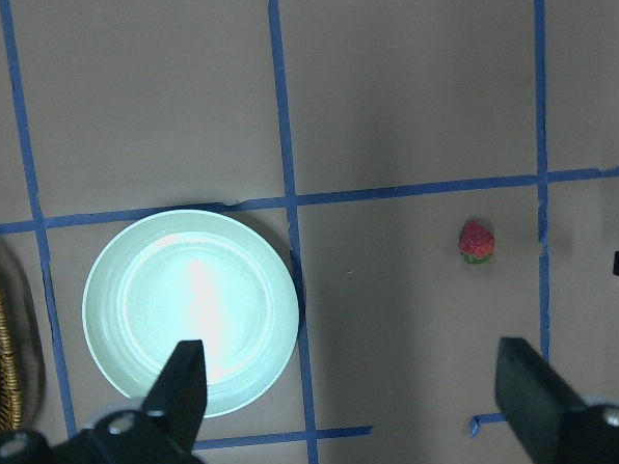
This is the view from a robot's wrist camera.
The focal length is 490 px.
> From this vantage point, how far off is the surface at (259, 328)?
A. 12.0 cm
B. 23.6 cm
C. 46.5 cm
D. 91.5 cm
C. 46.5 cm
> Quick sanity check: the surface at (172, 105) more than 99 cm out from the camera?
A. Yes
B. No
B. No
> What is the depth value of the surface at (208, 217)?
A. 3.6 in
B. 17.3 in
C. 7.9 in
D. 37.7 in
B. 17.3 in
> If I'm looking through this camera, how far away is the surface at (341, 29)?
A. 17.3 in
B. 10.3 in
A. 17.3 in
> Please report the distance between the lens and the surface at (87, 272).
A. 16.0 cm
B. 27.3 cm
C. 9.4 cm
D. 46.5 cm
D. 46.5 cm
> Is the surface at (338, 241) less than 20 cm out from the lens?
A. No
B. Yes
A. No
